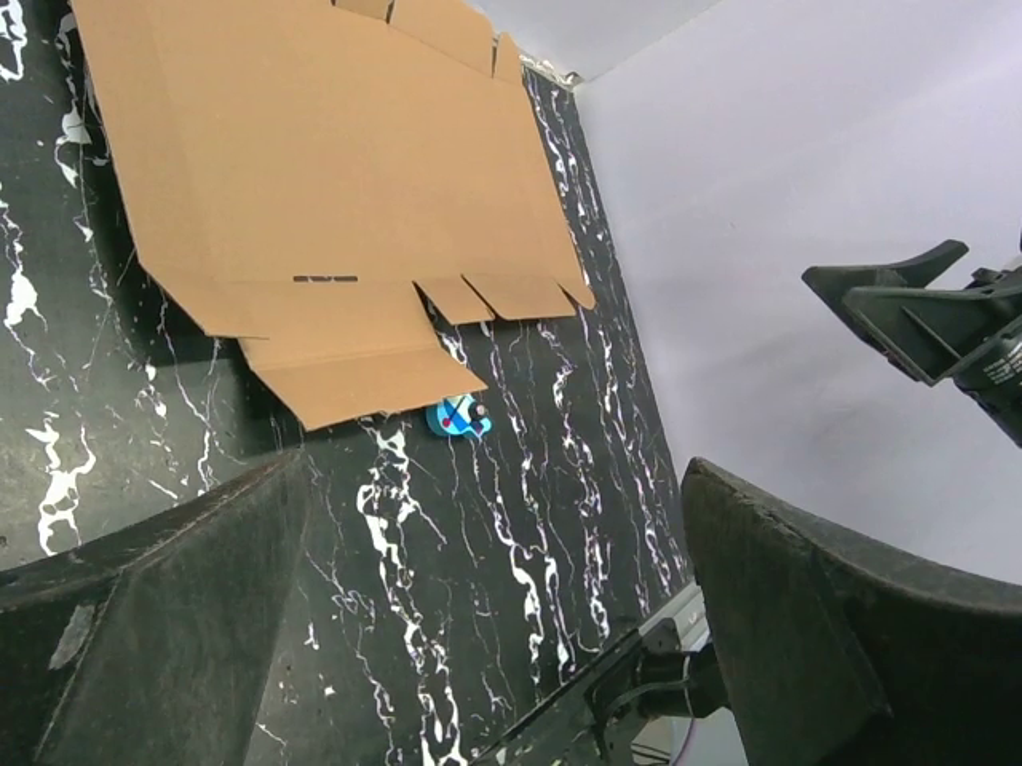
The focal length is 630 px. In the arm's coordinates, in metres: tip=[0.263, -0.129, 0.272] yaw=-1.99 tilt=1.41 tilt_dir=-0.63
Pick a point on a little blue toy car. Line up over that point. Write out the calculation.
Little blue toy car: at (459, 415)
Where the gripper would land: (73, 568)
Offset right in the image ≈ 0.239 m
Offset up in the image ≈ 0.151 m
Image right, in the arm's axes = (cos(yaw), sin(yaw)) = (cos(-1.99), sin(-1.99)) = (-0.407, -0.913)
Image up, in the arm's axes = (-sin(yaw), cos(yaw)) = (0.913, -0.407)
Move = offset right × image right + offset up × image up = 0.239 × (-0.407, -0.913) + 0.151 × (0.913, -0.407) = (0.041, -0.280) m
Goal = tip + move = (0.263, -0.129) + (0.041, -0.280) = (0.304, -0.409) m
Length of the move = √(0.041² + (-0.280)²) = 0.283 m
Lined up before moving (within 0.02 m)? 0.283 ≥ 0.02, so no
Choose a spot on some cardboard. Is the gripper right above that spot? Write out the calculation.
Cardboard: at (328, 163)
Where the gripper would land: (73, 568)
Offset right in the image ≈ 0.095 m
Offset up in the image ≈ 0.325 m
Image right, in the arm's axes = (cos(yaw), sin(yaw)) = (cos(-1.99), sin(-1.99)) = (-0.407, -0.913)
Image up, in the arm's axes = (-sin(yaw), cos(yaw)) = (0.913, -0.407)
Move = offset right × image right + offset up × image up = 0.095 × (-0.407, -0.913) + 0.325 × (0.913, -0.407) = (0.258, -0.219) m
Goal = tip + move = (0.263, -0.129) + (0.258, -0.219) = (0.521, -0.348) m
Length of the move = √(0.258² + (-0.219)²) = 0.338 m
Lined up (within 0.02 m)? 0.338 ≥ 0.02, so no
